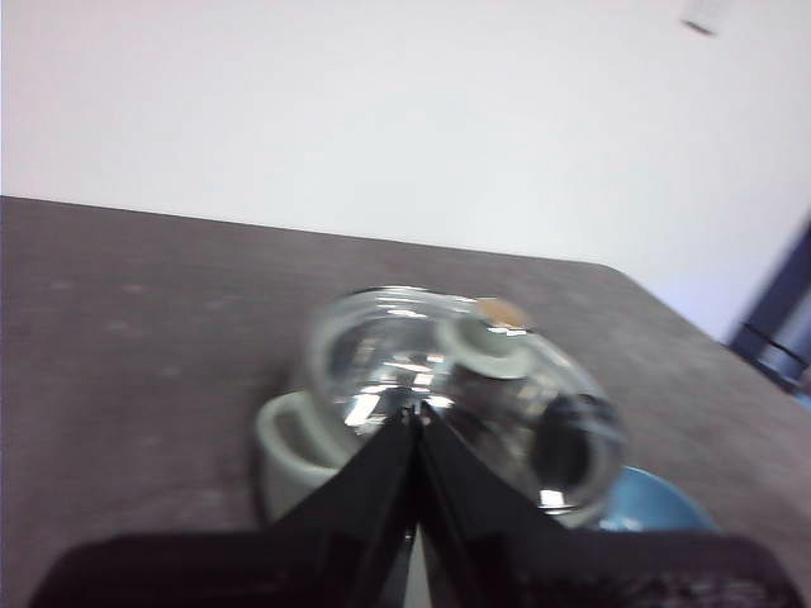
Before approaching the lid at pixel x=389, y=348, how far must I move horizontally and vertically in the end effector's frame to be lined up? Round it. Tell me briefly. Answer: It's 0.02 m to the left and 0.13 m down.
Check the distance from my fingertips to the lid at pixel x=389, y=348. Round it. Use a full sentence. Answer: The lid is located 0.34 m from the end effector's fingertips.
